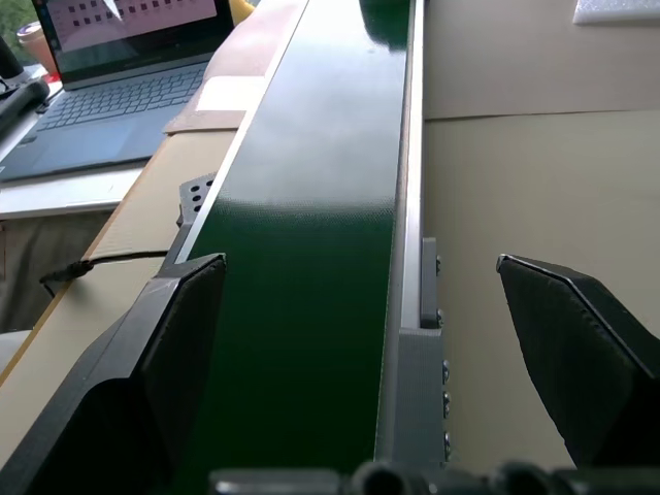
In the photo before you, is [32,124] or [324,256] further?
[32,124]

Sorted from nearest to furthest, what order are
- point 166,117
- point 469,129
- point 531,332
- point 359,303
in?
point 531,332 → point 359,303 → point 469,129 → point 166,117

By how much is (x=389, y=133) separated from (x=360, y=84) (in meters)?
0.05

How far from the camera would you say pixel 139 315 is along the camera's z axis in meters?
0.07

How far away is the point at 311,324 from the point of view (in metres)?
0.13

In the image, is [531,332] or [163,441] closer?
[163,441]

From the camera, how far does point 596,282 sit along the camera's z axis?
0.08m

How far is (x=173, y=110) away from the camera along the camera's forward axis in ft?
1.40

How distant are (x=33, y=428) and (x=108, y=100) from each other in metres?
0.53

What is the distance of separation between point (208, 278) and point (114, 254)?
0.18m

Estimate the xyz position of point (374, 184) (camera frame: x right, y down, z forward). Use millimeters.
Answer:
(17, -26, 162)

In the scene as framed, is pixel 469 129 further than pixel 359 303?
Yes

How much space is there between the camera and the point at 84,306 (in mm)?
223

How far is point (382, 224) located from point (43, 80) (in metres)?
0.64

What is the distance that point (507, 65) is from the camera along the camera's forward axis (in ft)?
1.09

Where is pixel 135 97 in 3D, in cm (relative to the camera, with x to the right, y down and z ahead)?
(-23.2, -18.1, 47.6)

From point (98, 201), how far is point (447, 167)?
28.5 cm

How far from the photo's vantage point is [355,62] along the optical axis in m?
0.22

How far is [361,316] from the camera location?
0.418 ft

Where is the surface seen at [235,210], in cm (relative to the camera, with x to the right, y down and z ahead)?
(-3.9, -1.6, 16.8)

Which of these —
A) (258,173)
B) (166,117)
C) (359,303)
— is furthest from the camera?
(166,117)

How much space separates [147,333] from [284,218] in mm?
100

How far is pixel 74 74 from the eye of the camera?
0.55 metres
